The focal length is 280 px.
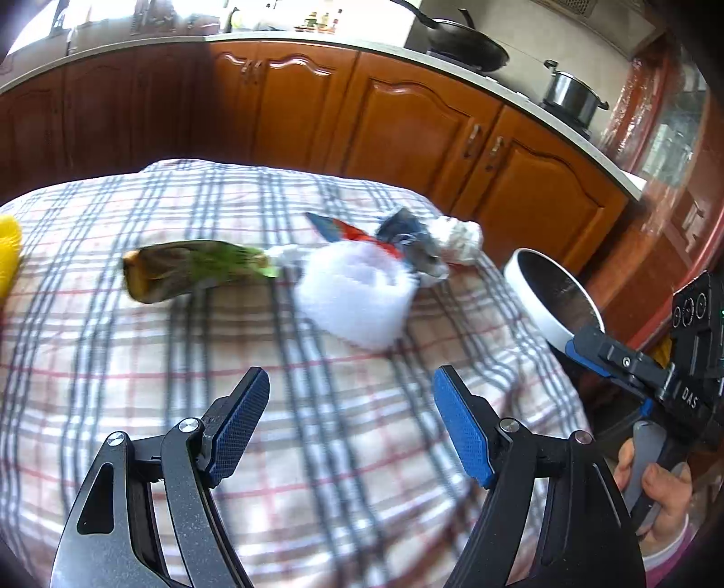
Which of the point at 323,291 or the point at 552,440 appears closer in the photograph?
the point at 552,440

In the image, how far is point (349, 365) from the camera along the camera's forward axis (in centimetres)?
19.3

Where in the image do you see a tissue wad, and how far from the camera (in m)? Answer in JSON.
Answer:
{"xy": [459, 238], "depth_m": 0.283}

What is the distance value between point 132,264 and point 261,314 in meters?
0.10

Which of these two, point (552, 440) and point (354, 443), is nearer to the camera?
point (552, 440)

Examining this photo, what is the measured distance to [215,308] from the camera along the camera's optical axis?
0.627ft

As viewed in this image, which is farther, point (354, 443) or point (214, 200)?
point (214, 200)

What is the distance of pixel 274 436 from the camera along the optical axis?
144 mm

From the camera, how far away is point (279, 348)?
7.34 inches

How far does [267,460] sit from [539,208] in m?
0.85

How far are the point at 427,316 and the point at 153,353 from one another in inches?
8.86

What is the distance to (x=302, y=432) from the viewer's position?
0.495 feet

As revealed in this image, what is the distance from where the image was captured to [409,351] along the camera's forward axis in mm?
218

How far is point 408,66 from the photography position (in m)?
0.59

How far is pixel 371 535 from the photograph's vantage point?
11.0cm

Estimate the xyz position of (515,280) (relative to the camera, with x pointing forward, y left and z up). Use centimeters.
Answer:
(33.2, -22.7, 2.3)

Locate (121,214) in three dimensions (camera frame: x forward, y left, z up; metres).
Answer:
(0.229, 0.259, 0.095)

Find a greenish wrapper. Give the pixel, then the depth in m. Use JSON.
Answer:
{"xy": [190, 268], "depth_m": 0.176}

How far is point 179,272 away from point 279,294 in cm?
8.2

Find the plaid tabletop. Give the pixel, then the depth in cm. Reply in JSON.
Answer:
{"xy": [316, 474], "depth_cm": 13.4}
